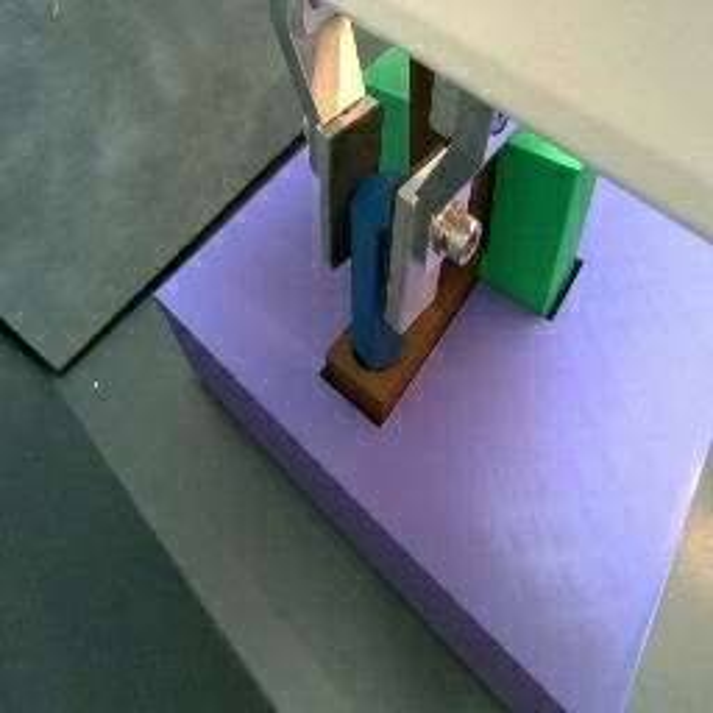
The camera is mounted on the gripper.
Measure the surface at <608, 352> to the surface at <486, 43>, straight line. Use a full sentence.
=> From the surface at <608, 352> to the surface at <486, 43> it is 14.1 centimeters.
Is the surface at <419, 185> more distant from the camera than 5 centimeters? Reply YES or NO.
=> YES
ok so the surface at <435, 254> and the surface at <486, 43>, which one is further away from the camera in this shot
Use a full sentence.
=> From the camera's viewpoint, the farther of the surface at <435, 254> and the surface at <486, 43> is the surface at <435, 254>.
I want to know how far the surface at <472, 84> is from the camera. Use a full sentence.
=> The surface at <472, 84> lies at roughly 7.3 centimeters from the camera.
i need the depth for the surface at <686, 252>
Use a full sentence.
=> The surface at <686, 252> is at a depth of 19.5 centimeters.
